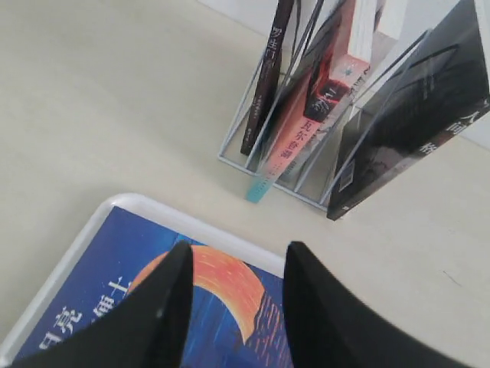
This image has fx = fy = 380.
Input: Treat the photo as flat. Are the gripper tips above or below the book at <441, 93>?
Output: below
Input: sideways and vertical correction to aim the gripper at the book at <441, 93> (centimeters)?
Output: right by 16.3 centimetres; up by 2.1 centimetres
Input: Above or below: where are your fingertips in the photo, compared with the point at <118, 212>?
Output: below
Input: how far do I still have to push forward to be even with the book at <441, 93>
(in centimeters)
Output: 20.6 centimetres
